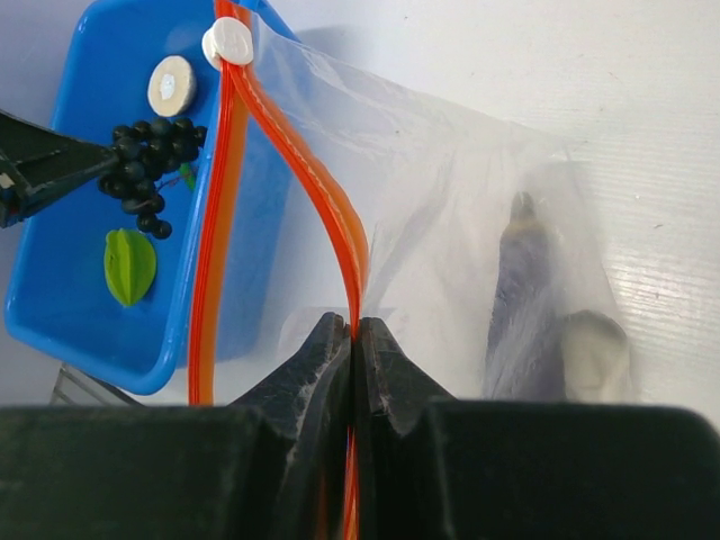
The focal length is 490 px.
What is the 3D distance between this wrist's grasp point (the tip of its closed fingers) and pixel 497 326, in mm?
247

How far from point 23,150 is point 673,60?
466 mm

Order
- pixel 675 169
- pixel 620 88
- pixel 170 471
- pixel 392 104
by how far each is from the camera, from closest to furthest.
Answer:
pixel 170 471 → pixel 675 169 → pixel 620 88 → pixel 392 104

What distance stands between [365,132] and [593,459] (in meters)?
0.463

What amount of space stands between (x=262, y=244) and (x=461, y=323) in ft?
0.675

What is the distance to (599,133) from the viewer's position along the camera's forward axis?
1.153ft

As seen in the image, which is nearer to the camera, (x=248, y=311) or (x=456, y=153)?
(x=456, y=153)

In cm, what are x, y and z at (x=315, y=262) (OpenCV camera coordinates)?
(-4.3, -0.7, 47.0)

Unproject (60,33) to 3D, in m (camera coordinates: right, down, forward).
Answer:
(-0.366, -0.289, 0.584)

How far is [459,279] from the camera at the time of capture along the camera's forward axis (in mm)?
393

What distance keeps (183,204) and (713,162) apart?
52.7cm

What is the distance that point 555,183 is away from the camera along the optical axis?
0.361m

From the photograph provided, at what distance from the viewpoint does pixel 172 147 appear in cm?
43.9

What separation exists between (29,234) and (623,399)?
59.7 cm

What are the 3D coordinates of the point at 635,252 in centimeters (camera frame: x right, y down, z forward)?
(18.6, -1.2, 32.5)

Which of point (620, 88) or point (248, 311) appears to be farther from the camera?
point (248, 311)

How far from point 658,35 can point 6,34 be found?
655 millimetres

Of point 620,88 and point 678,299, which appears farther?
point 620,88

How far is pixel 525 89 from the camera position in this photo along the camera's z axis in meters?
0.387

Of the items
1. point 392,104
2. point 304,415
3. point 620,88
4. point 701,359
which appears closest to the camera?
point 304,415

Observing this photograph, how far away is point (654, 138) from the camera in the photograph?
1.087 ft

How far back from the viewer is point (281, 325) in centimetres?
48.1

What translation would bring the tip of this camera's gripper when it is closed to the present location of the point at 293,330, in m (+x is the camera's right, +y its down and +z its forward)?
(-0.063, 0.041, 0.323)

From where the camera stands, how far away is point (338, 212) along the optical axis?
14.3 centimetres

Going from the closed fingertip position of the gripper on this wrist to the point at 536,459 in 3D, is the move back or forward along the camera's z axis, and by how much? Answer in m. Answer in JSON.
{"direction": "back", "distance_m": 0.117}

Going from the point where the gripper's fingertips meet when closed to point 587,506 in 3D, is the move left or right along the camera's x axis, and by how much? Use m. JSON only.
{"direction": "right", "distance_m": 0.016}

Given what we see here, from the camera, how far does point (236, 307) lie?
0.455m
